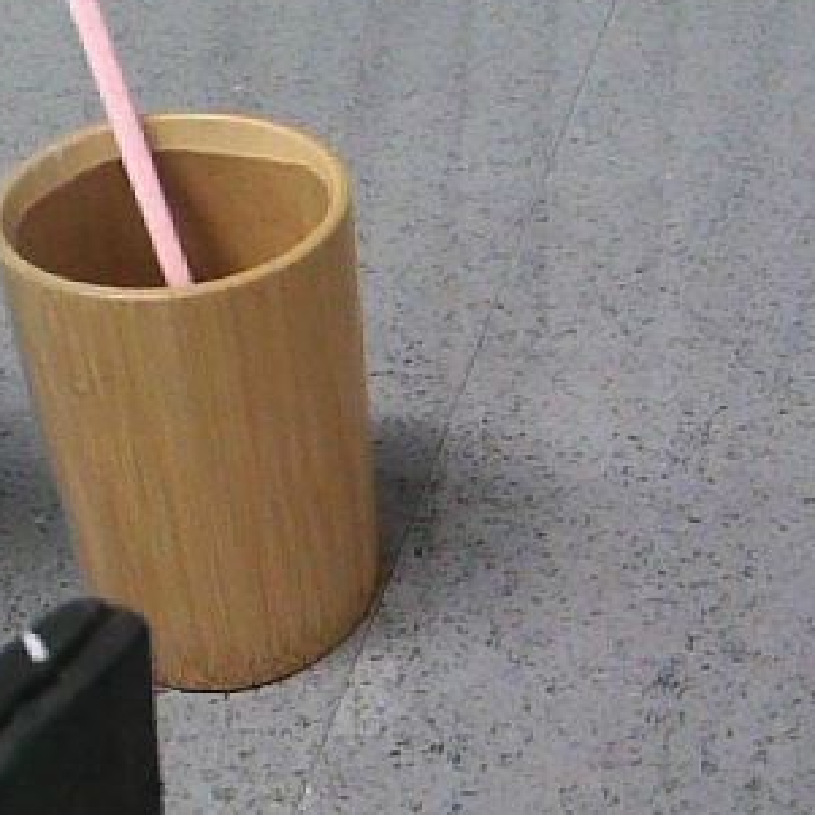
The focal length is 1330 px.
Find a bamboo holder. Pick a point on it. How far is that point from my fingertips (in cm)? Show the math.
Where the fingertips would meet: at (558, 686), depth ≈ 11.7 cm
Bamboo holder: at (204, 418), depth ≈ 30.0 cm
Forward = object depth - fingertip depth = 30.0 - 11.7 = 18.3 cm
Right of the fingertips ≈ -7.5 cm
Down from the fingertips ≈ -1.0 cm
Distance = √(forward² + right² + down²) = √(18.3² + (-7.5)² + (-1.0)²) = 19.8 cm
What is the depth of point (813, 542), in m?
0.400
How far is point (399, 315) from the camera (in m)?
0.487
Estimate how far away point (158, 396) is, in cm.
29.5
